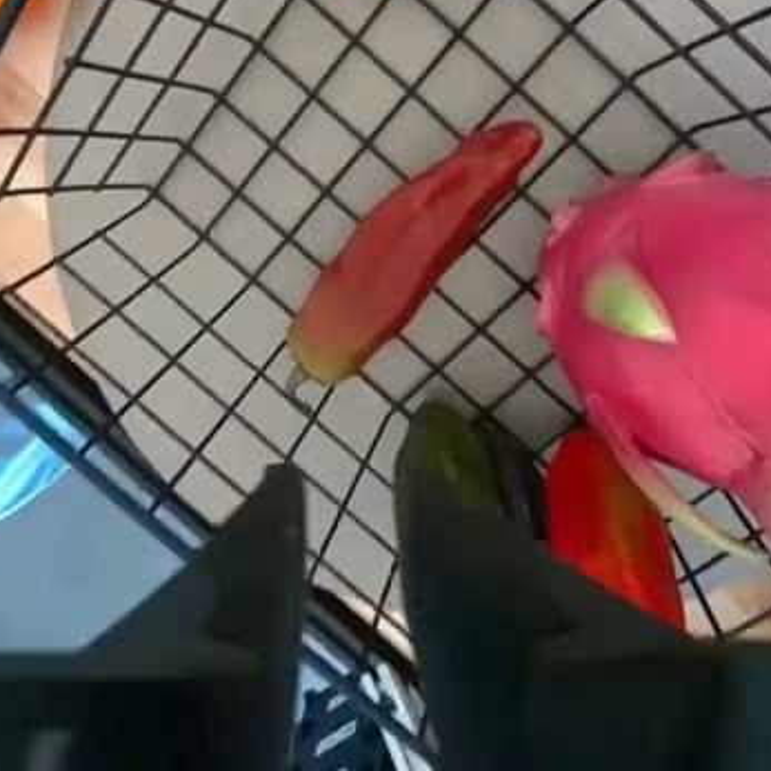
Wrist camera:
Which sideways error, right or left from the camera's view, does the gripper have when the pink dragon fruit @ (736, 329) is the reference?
left
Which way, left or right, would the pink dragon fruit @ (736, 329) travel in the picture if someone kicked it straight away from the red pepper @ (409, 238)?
right
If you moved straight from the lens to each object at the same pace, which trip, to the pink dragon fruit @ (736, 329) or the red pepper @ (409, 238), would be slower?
the red pepper
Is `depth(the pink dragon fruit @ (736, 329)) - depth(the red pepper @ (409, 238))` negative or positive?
negative
